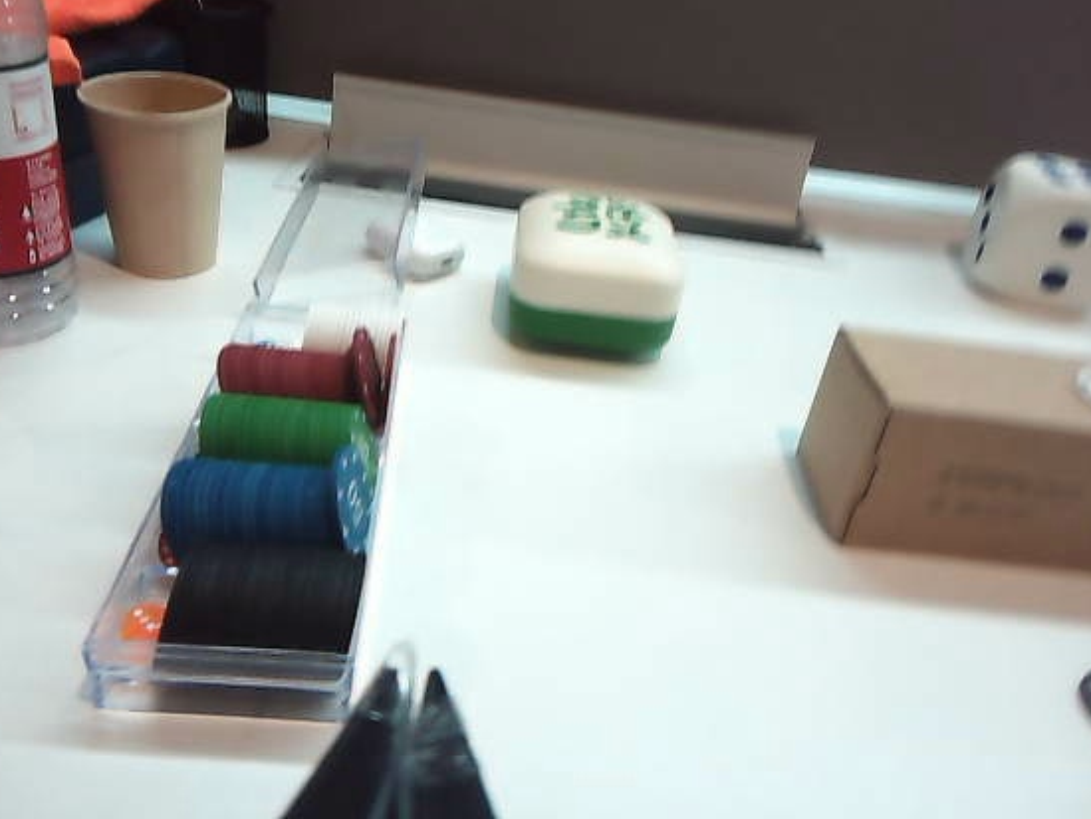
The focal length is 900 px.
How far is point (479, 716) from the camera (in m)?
0.271
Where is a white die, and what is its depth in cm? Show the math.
Pixel: (1040, 242)
Opposite edges: (1031, 302), (1058, 156)
Size in pixels = √((1058 - 1031)² + (302 - 156)²) = 148 px
Physical size ≈ 10.0 cm
Depth = focal length × physical size / size in pixels = 900 × 10.0 / 148 = 60.8 cm
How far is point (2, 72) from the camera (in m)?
0.358
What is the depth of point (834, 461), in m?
0.366
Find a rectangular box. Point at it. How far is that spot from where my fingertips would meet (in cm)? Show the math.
Where the fingertips would meet: pixel (406, 706), depth ≈ 9.5 cm
Rectangular box: pixel (939, 447), depth ≈ 33.3 cm
Forward = object depth - fingertip depth = 33.3 - 9.5 = 23.8 cm
Right of the fingertips ≈ 17.3 cm
Down from the fingertips ≈ 0.0 cm
Straight-line distance = √(forward² + right² + down²) = √(23.8² + 17.3² + 0.0²) = 29.4 cm
